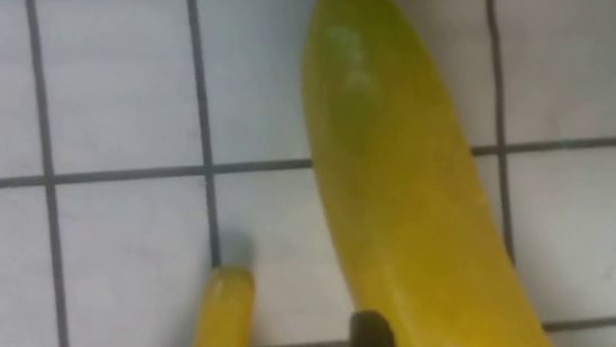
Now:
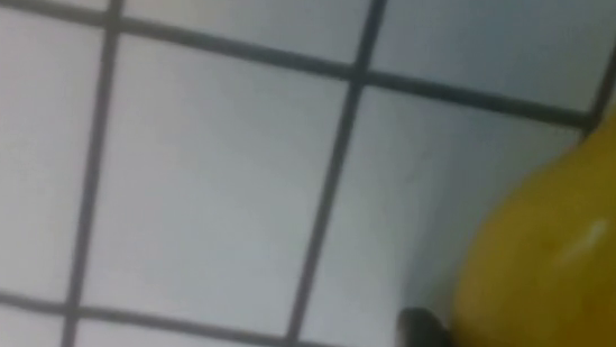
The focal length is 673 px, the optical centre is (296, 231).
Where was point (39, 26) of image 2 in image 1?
out of view
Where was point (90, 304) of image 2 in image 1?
out of view
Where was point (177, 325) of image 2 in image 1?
out of view
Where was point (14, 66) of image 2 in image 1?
out of view
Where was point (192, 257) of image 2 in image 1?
out of view
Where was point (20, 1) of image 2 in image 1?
out of view
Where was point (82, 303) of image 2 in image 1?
out of view
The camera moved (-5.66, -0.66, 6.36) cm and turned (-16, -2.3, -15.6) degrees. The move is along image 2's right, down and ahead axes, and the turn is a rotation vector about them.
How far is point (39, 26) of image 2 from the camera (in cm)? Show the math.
Match in image 1: out of view, so can't triangulate
Estimated depth ≈ 11.0 cm
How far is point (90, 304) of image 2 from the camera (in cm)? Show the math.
Match in image 1: out of view, so can't triangulate
Estimated depth ≈ 12.6 cm
